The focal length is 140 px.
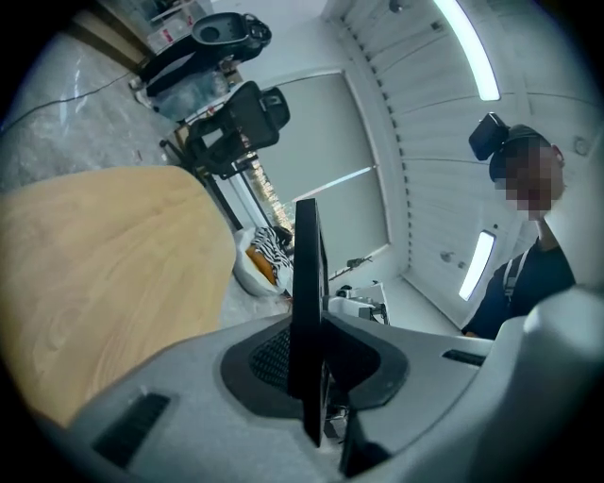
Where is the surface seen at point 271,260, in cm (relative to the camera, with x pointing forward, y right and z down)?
(132.5, -31.4, 15.7)

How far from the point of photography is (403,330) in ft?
0.215

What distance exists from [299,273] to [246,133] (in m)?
0.947

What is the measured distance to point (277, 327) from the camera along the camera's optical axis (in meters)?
0.081

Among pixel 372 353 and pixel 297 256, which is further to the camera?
pixel 297 256

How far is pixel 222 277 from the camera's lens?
0.450 meters

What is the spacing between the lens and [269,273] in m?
1.290

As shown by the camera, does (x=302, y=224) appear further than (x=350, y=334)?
Yes

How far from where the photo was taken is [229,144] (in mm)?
724

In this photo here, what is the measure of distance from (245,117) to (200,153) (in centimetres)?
35.8

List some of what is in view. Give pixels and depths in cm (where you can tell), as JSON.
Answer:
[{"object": "table", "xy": [95, 265]}, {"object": "black office chair", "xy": [237, 124], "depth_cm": 63.4}]

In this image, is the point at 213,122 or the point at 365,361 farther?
the point at 213,122

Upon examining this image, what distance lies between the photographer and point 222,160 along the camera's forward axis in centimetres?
78.1

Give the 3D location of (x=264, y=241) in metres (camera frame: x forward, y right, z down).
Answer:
(1.356, -0.386, -0.022)

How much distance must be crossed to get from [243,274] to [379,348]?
1.224 meters

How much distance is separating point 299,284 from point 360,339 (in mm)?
52

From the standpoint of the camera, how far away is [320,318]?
0.297 ft

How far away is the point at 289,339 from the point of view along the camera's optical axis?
0.280 feet
